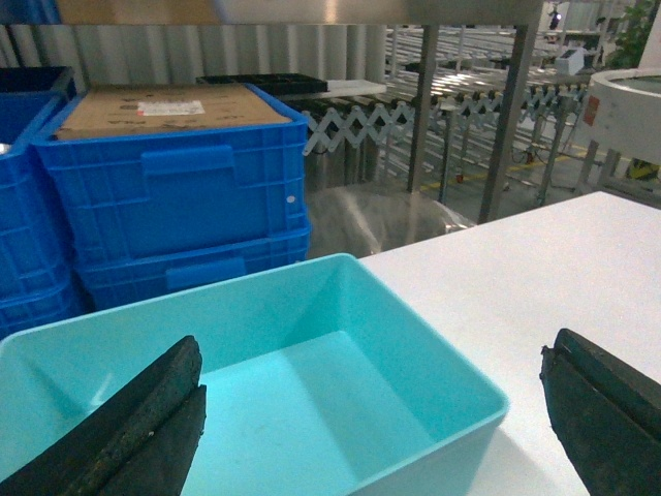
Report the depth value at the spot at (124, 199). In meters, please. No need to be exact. approximately 0.50 meters
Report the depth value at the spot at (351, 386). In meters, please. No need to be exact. approximately 0.42 meters
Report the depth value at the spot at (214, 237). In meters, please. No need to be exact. approximately 0.57 meters
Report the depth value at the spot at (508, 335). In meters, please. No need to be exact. approximately 0.50 meters
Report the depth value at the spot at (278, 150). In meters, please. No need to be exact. approximately 0.55 meters
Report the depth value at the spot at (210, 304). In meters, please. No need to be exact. approximately 0.41 meters
